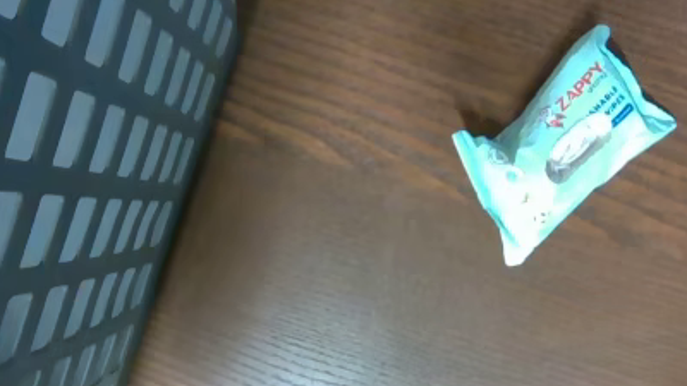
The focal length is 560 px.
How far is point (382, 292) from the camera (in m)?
0.348
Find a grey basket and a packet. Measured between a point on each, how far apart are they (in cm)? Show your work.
Grey basket: pixel (28, 59), depth ≈ 15.9 cm
Packet: pixel (593, 122), depth ≈ 29.6 cm
Difference in the image plane ≈ 21.5 cm
Depth difference = 29.6 - 15.9 = 13.7 cm
Distance = √(difference in the image plane² + depth difference²) = √(21.5² + 13.7²) = 25.5 cm
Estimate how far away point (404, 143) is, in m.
0.343
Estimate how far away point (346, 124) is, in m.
0.345
